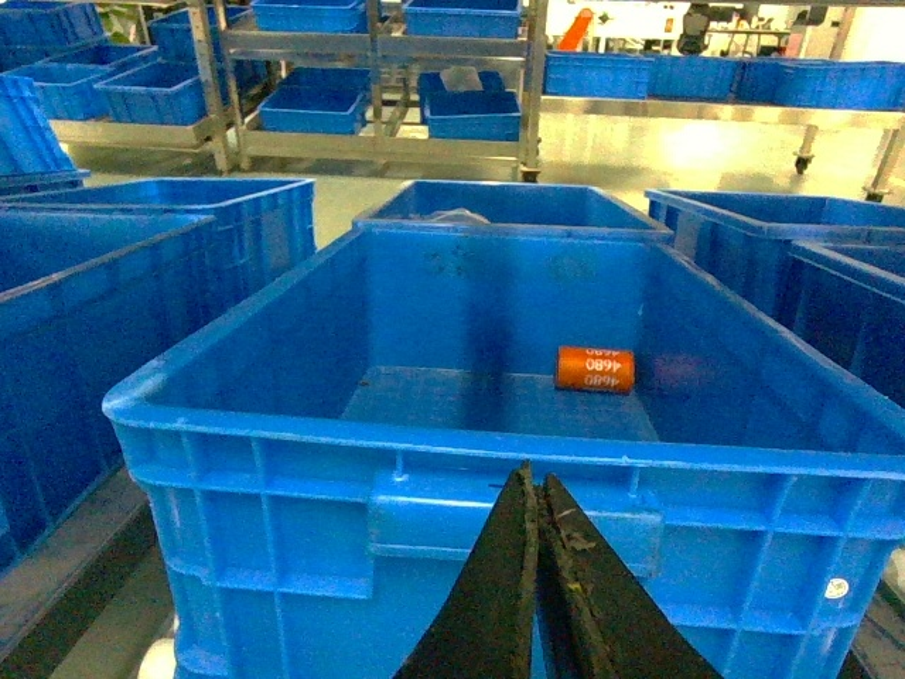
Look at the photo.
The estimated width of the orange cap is 42 mm.
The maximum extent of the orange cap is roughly 78 mm.
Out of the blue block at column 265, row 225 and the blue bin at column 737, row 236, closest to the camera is the blue bin.
